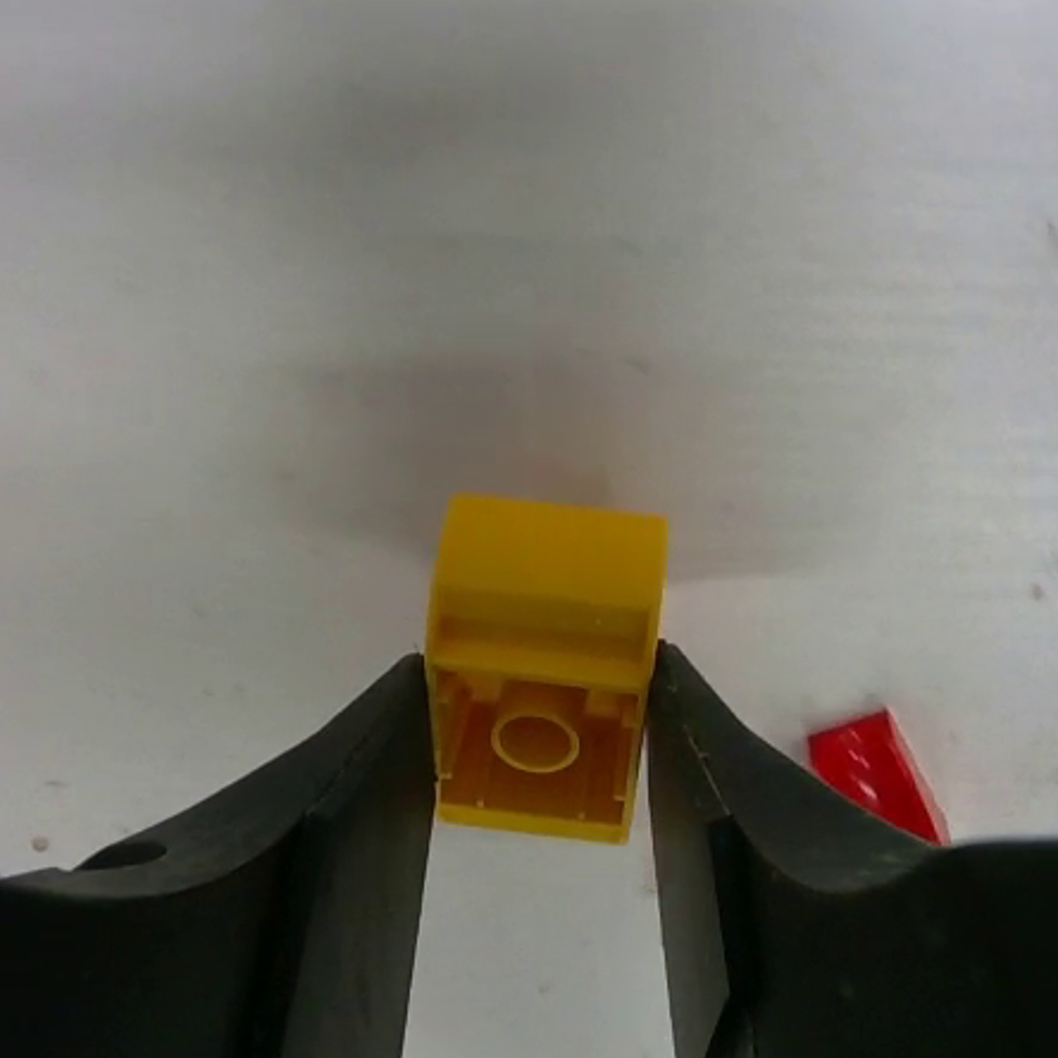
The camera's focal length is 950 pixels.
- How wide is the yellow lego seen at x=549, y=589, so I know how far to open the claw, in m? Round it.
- That'd be about 0.03 m.
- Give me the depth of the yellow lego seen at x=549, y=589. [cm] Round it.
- That's 12 cm.
